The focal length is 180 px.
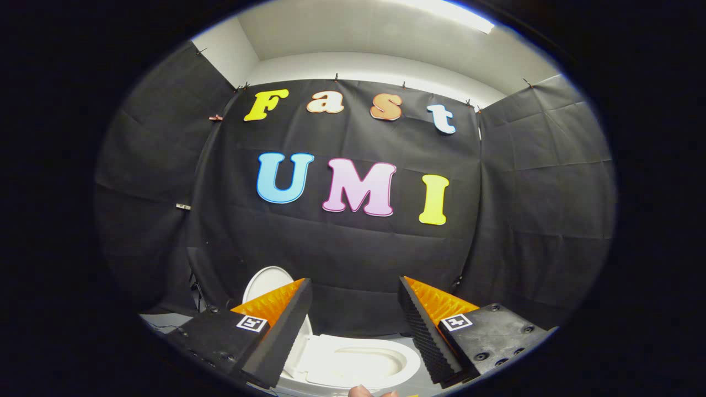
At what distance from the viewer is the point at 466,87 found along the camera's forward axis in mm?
1134

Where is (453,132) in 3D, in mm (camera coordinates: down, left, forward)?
(-535, -647, 988)

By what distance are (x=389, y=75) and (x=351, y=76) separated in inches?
12.76

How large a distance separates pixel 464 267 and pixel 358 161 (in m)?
1.022

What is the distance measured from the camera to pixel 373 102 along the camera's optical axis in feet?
3.257

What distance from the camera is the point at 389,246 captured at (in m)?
0.926

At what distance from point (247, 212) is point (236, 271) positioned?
18.92 inches

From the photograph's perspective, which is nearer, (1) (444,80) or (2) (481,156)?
(2) (481,156)

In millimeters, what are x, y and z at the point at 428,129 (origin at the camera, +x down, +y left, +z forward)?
(-530, -449, 985)

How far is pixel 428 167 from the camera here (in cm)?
96.3

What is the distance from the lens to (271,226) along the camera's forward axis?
90.3 centimetres

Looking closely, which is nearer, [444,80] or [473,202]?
[473,202]

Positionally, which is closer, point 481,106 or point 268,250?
point 268,250

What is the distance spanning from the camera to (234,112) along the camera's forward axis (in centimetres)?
91.8

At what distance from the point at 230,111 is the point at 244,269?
4.366ft

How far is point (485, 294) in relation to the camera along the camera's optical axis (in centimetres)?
71.4

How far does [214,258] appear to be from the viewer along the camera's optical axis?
2.775 ft
